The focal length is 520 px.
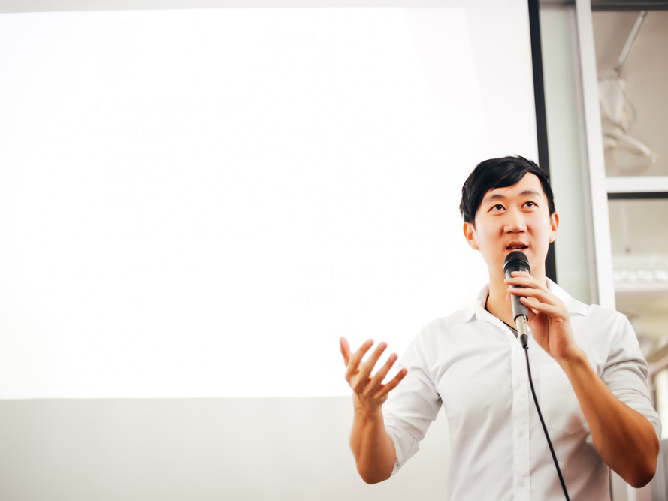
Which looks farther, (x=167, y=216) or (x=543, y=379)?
(x=167, y=216)

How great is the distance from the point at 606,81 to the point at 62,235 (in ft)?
7.84

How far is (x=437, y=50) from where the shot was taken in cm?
217

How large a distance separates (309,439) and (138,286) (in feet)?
2.86

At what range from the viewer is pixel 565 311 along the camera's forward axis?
1067mm

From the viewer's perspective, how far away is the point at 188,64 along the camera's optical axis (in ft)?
7.18

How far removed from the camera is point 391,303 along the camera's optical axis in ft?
6.51

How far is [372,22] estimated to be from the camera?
7.21ft

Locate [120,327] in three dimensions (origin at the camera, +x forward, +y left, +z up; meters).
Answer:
(2.00, 0.81, -0.29)

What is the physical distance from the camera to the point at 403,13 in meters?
2.20

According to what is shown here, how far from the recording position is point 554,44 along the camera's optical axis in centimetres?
232

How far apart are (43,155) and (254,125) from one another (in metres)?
0.86

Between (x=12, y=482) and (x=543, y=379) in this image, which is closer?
(x=543, y=379)

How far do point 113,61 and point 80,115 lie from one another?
0.26 meters

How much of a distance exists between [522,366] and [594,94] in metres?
1.47

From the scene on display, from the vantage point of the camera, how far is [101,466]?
1.93 meters

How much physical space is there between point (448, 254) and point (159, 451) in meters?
1.30

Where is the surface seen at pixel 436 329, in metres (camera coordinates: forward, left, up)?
(1.44, -0.28, -0.22)

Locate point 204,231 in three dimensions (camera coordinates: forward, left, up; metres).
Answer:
(2.07, 0.51, 0.07)

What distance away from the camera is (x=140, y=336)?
1.99 meters

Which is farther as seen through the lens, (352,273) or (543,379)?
(352,273)
